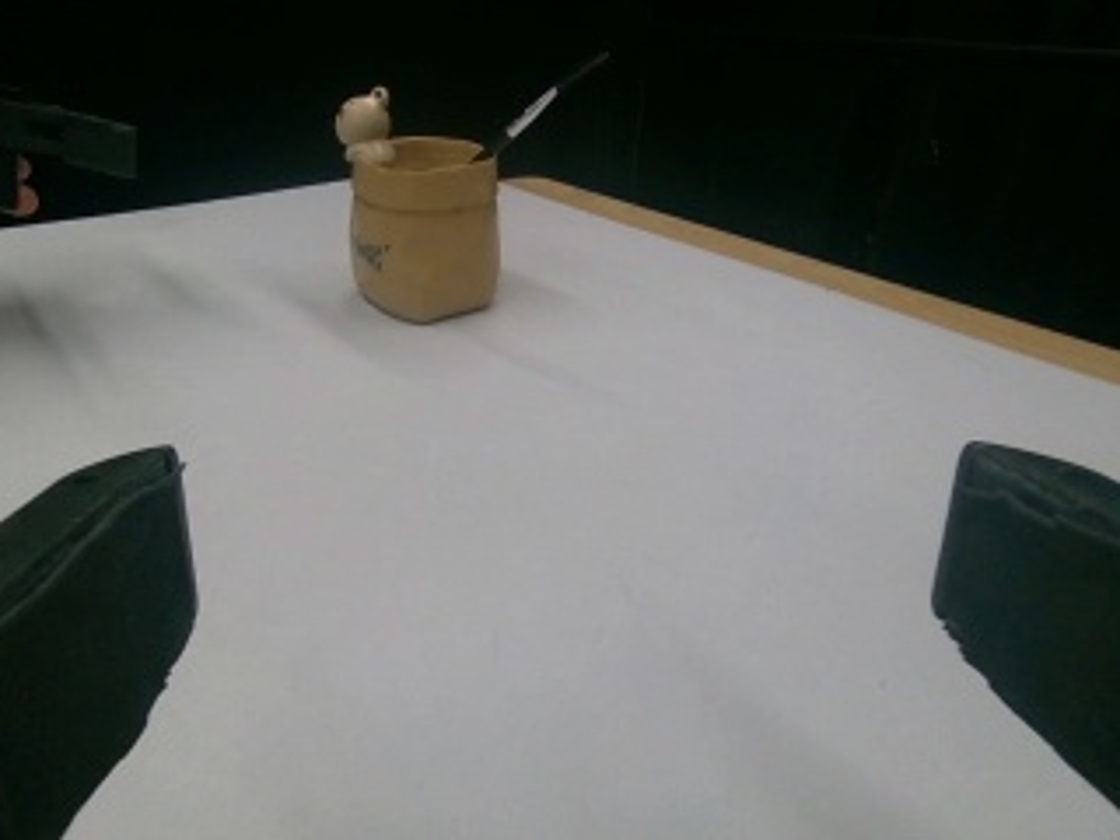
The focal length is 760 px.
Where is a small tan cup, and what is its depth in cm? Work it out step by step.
Position in the image: (425, 218)
Edges: (351, 229), (495, 229)
Size in the image = 495 − 351 = 144 px
Actual size ≈ 7.3 cm
Depth = focal length × actual size / size in the image = 760 × 7.3 / 144 = 38.5 cm
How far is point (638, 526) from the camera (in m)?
0.248
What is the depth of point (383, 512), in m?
0.254
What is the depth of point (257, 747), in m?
0.175
